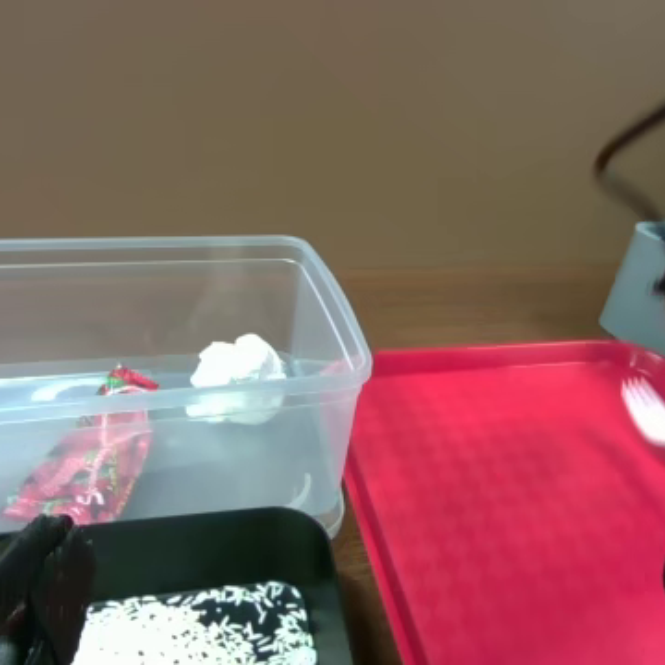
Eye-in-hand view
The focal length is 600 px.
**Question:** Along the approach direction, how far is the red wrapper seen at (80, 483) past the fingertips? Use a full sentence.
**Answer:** Projected onto the approach axis, the distance from the fingertips to the red wrapper seen at (80, 483) comes to 12.9 centimeters.

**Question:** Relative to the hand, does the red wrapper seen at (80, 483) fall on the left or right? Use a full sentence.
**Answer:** The lateral correction needed for the red wrapper seen at (80, 483) is to the left.

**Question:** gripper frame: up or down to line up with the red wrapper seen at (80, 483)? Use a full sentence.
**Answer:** In the tool frame, pointing straight at the red wrapper seen at (80, 483) requires the gripper to move down.

